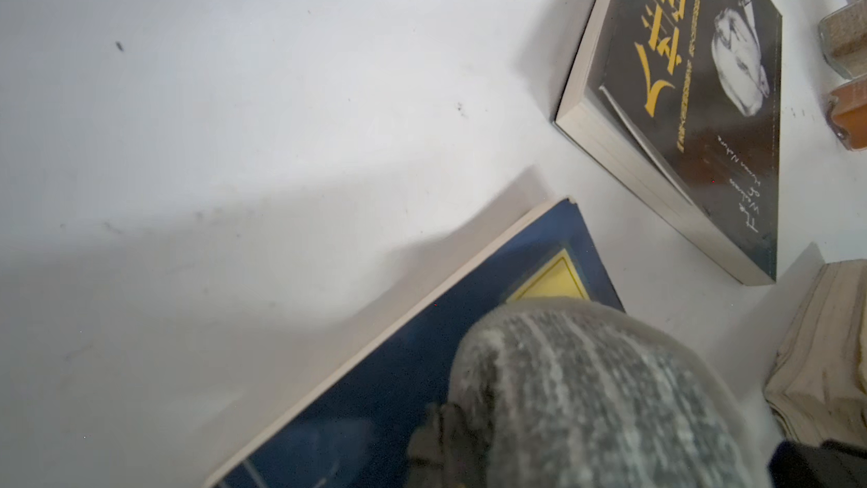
Shift needed to aim at the grey cloth seen at (653, 412), excluding any forward motion?

Right by 44 millimeters, up by 24 millimeters

Relative to my gripper, is the blue book seen at (311, 483) on the left or the right?

Left

